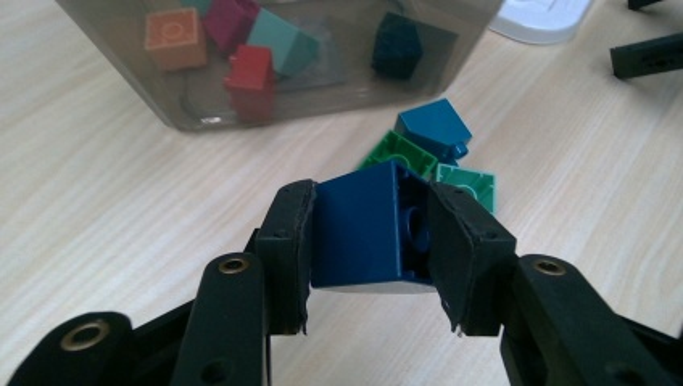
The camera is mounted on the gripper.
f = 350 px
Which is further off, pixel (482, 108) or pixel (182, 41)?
Pixel (482, 108)

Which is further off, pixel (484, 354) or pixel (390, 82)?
Pixel (390, 82)

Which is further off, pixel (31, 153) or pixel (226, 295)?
Pixel (31, 153)

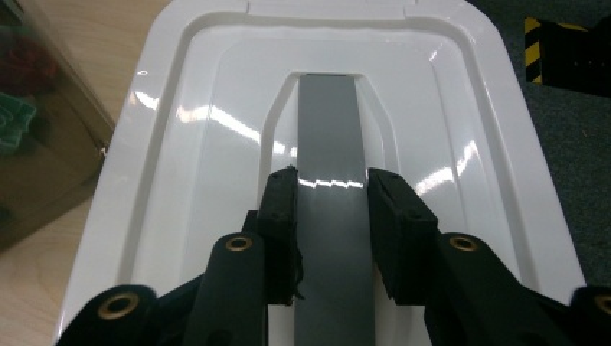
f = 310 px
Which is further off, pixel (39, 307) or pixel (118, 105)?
Pixel (118, 105)

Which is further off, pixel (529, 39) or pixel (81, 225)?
Pixel (529, 39)

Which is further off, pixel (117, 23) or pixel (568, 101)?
Pixel (568, 101)

